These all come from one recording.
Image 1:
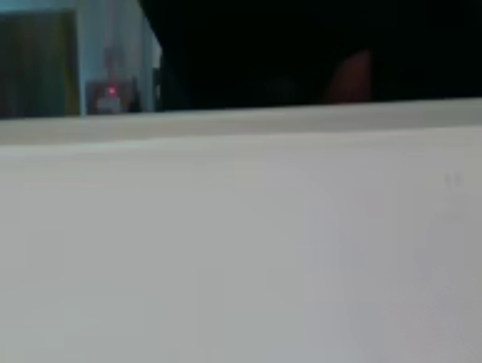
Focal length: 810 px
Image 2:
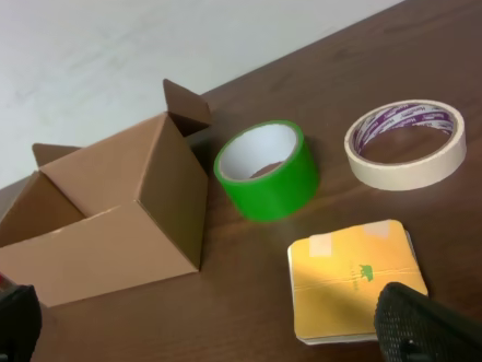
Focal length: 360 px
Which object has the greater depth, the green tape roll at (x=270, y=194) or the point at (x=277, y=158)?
the point at (x=277, y=158)
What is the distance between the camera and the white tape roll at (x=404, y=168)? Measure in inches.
11.1 in
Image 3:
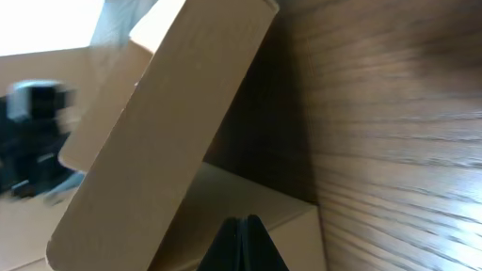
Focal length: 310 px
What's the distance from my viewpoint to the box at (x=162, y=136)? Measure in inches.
4.6 in
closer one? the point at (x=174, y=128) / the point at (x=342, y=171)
the point at (x=174, y=128)
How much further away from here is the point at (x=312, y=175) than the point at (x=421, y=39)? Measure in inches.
2.6 in
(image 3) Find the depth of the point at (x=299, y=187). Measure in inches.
7.0 in
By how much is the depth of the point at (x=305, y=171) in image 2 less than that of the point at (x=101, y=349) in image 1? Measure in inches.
12.8 in
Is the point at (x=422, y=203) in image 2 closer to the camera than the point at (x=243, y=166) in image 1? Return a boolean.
true
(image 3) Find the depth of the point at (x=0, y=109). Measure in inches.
13.8 in
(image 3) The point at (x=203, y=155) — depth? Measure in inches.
5.0 in
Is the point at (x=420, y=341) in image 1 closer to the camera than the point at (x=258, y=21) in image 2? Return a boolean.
false
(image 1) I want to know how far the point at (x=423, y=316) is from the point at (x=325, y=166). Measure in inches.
5.3 in
